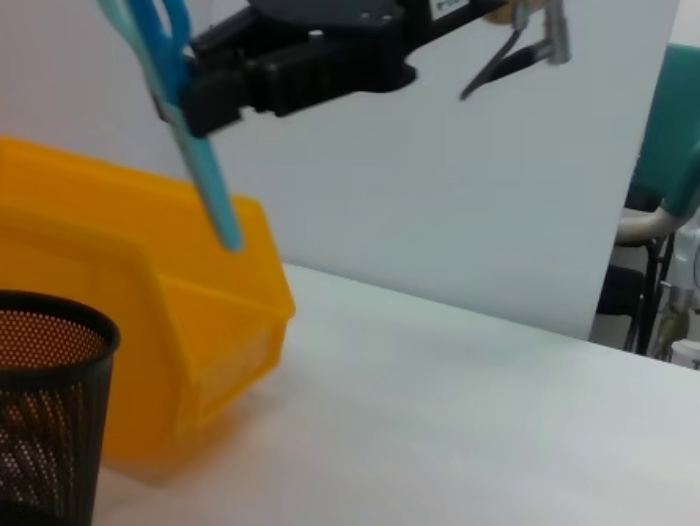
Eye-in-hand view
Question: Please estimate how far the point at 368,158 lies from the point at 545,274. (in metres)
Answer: About 0.19 metres, straight-line.

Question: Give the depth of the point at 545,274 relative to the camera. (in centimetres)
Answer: The point at 545,274 sits about 86 centimetres away.

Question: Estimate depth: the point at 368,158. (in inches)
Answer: Depth: 35 inches.

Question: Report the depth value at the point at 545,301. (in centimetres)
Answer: Its depth is about 86 centimetres.

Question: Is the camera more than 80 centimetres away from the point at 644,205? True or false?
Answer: true

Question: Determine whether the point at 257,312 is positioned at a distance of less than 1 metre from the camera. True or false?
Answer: true

